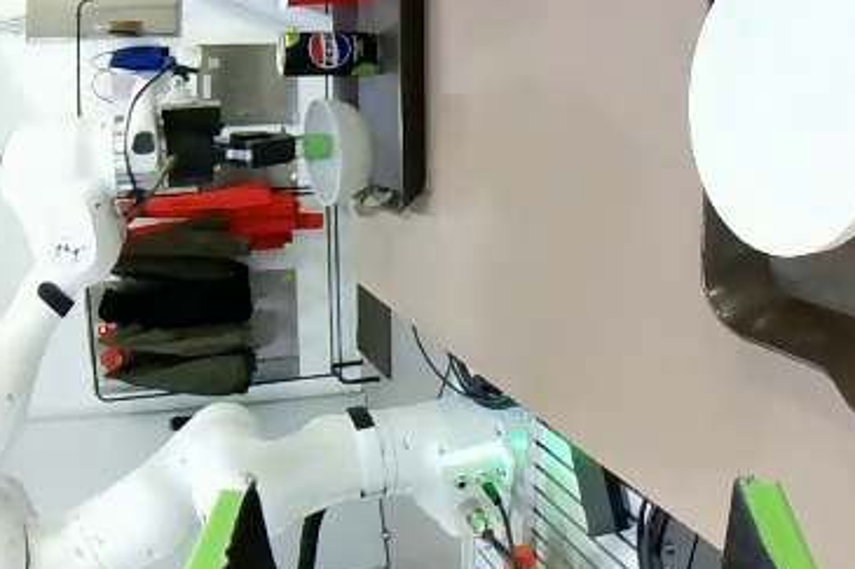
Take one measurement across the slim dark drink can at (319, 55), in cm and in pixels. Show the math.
True size: about 11.7 cm
Edges: (277, 55), (378, 55)
Size in the image = 378 - 277 = 101 px
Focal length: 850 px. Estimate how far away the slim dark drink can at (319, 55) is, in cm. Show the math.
Distance = focal length * true size / size in the image = 850 * 11.7 / 101 = 98.5 cm
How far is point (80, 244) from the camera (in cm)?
78.4
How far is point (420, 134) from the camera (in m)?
0.843
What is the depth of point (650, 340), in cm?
48.9
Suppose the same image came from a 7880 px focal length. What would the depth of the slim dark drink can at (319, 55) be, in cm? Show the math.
Distance = focal length * true size / size in the image = 7880 * 11.7 / 101 = 912.8 cm
